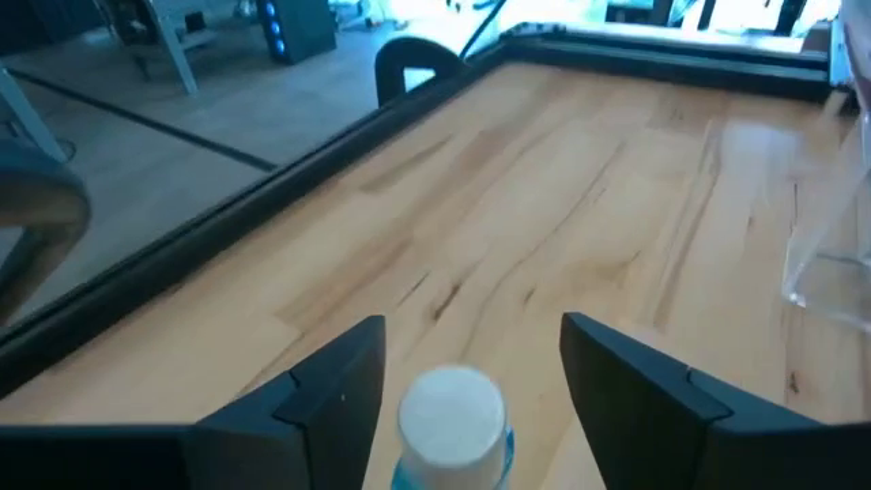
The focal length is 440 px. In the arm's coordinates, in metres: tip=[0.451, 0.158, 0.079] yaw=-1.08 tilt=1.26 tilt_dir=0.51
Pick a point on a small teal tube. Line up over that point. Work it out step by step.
Small teal tube: at (456, 422)
Spot straight below the gripper: (480, 485)
Error right in the image ~ -0.007 m
Error up in the image ~ -0.027 m (as if seen from straight overhead; perspective puts the point's pixel above the landing spot)
Image right, in the arm's axes = (cos(yaw), sin(yaw)) = (cos(-1.08), sin(-1.08)) = (0.471, -0.882)
Image up, in the arm's axes = (-sin(yaw), cos(yaw)) = (0.882, 0.471)
Move = error right * image right + error up * image up = -0.007 * (0.471, -0.882) + (-0.027) * (0.882, 0.471) = (-0.027, -0.007) m
Target = tip + move = (0.451, 0.158) + (-0.027, -0.007) = (0.424, 0.151) m
Length of the move = sqrt((-0.027)**2 + (-0.007)**2) = 0.028 m
Lined up already (within 0.02 m)? 0.028 >= 0.02, so no
